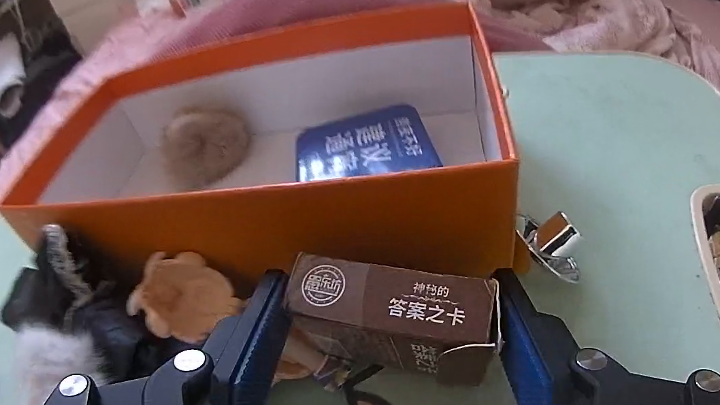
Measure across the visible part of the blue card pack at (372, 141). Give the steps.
Real span ≈ 6.5 cm
Endpoints: (295, 150), (428, 135)
Apparent span = √((428 - 295)² + (150 - 135)²) = 134 px
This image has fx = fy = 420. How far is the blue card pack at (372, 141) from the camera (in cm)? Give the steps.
Distance from the camera = focal length × real span / apparent span = 420 × 6.5 / 134 = 20.4 cm
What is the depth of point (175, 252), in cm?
13.8
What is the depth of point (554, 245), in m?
0.14
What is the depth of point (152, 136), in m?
0.26
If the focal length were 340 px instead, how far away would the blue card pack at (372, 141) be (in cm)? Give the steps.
Distance from the camera = focal length × real span / apparent span = 340 × 6.5 / 134 = 16.5 cm
